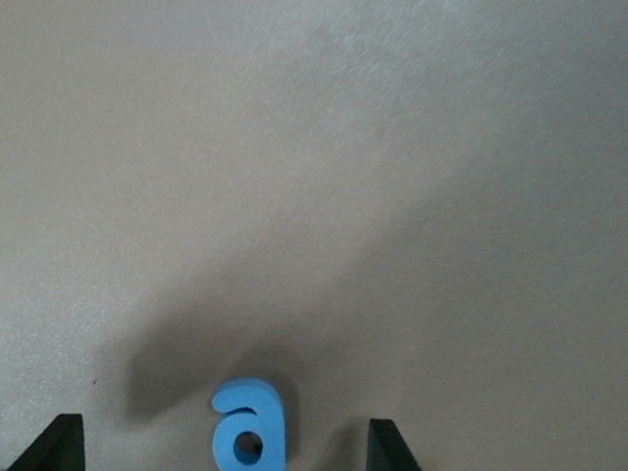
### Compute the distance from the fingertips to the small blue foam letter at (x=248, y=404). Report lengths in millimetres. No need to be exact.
about 19 mm

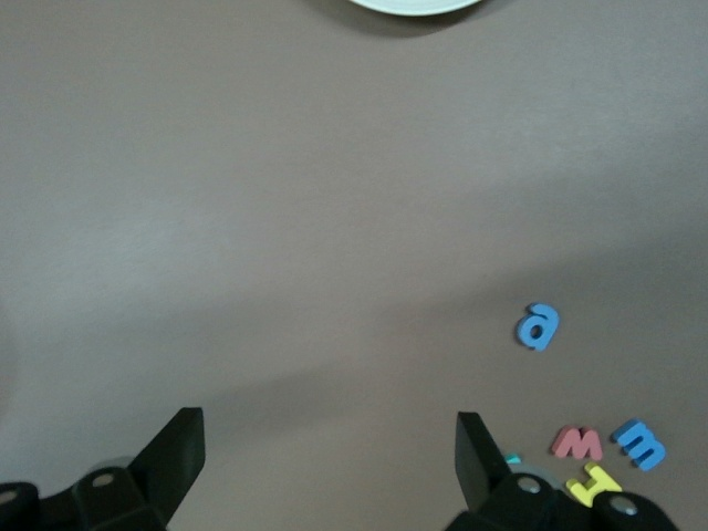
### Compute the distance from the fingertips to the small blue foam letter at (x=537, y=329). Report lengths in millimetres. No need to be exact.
about 220 mm

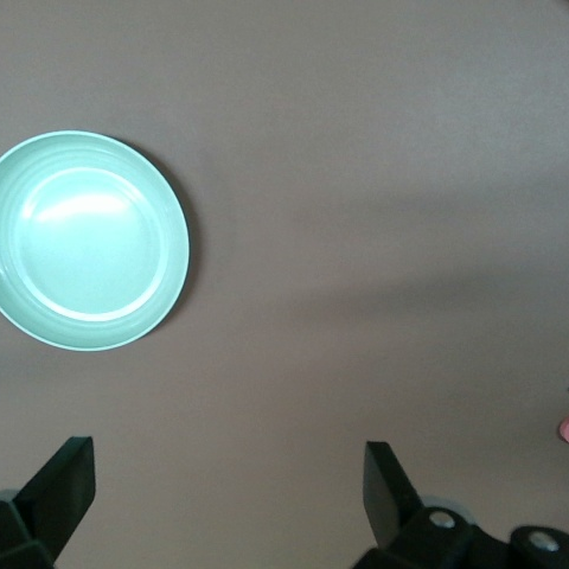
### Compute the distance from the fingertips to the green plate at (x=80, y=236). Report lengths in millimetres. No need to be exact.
about 332 mm

